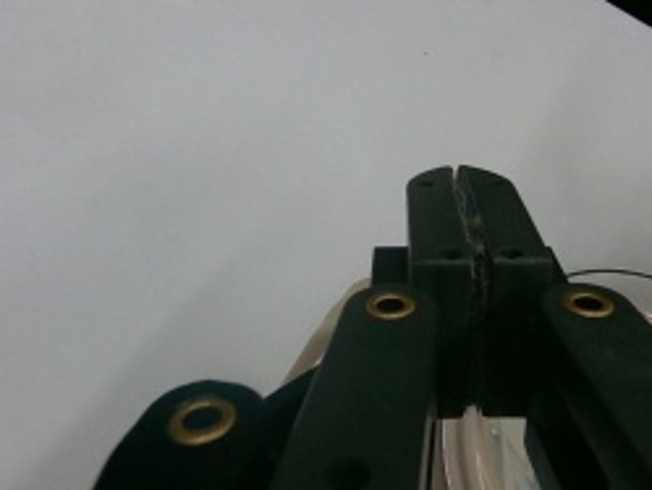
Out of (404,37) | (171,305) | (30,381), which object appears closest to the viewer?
(30,381)

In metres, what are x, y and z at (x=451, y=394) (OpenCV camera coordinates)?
(0.019, 0.023, 0.085)

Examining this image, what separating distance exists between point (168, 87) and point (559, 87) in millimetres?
237

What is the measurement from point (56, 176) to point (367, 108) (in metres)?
0.143

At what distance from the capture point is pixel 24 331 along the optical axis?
192 mm

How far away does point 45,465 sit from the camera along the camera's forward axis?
17.3cm

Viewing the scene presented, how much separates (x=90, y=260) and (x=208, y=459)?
167 mm

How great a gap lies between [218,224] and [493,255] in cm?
16.2

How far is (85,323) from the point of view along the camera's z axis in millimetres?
197

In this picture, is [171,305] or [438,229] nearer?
[438,229]

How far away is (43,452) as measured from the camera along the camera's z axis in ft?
0.572

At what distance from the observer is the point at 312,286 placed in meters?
0.224

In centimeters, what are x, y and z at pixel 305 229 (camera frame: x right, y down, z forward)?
(-0.8, -0.7, 23.8)

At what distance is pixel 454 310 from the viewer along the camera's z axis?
0.083 meters

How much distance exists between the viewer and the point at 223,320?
208 millimetres

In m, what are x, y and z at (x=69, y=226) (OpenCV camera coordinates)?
(-0.088, -0.007, 0.214)

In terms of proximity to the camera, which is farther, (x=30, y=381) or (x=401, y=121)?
(x=401, y=121)

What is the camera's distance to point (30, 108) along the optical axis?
9.39 inches

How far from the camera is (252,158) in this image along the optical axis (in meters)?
0.252

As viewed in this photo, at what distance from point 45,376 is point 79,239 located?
0.049 m

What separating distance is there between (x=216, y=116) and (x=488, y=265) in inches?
7.89

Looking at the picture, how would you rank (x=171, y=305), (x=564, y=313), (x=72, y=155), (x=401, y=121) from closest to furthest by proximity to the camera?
(x=564, y=313)
(x=171, y=305)
(x=72, y=155)
(x=401, y=121)
